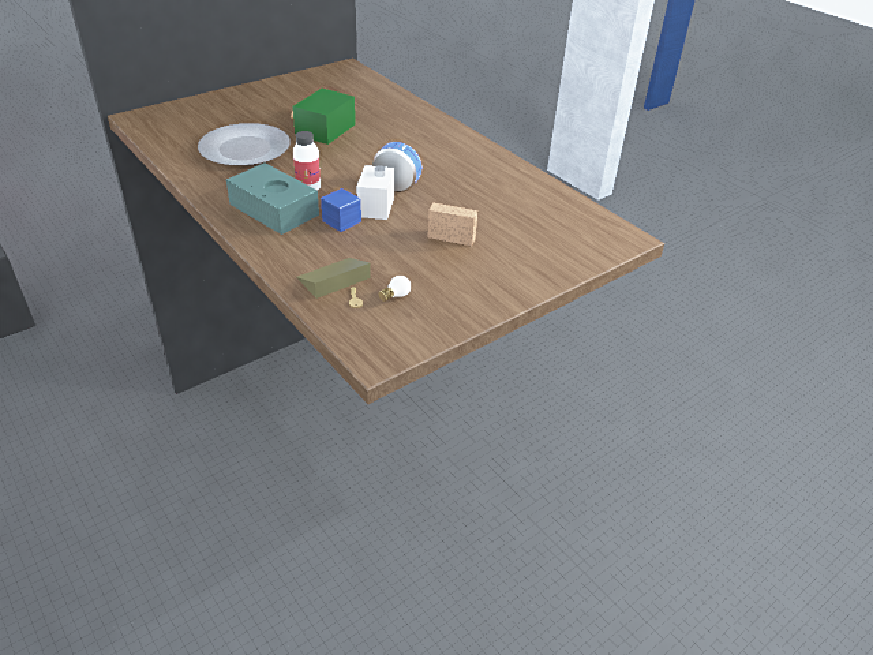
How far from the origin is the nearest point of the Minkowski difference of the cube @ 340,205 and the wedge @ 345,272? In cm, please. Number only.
7
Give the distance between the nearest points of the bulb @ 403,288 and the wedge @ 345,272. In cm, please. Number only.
5
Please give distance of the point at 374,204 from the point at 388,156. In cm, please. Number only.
10
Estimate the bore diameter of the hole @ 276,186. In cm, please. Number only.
4
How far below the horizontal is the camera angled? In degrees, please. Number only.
41
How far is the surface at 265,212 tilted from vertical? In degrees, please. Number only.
1
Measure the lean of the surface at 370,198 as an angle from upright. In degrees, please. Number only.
0
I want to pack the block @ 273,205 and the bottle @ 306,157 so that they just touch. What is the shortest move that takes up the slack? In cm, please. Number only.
3
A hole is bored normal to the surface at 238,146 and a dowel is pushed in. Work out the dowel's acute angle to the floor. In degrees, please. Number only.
90
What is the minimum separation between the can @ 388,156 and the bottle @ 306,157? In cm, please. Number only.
9
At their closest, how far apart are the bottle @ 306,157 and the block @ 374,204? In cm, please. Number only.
9
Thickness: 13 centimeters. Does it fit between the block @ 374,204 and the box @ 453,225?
no
